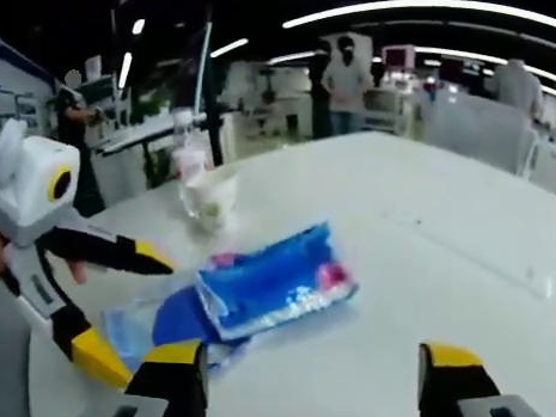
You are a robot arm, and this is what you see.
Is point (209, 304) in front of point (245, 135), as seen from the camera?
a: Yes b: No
a
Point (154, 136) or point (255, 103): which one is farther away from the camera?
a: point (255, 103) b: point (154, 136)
a
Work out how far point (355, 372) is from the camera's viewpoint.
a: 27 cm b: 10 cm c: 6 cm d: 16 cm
d
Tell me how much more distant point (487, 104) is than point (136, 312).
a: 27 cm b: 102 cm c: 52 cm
c
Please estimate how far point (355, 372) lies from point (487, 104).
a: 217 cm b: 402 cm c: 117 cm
c
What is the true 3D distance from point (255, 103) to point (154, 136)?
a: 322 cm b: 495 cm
b
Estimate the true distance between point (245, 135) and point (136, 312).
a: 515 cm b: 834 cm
a
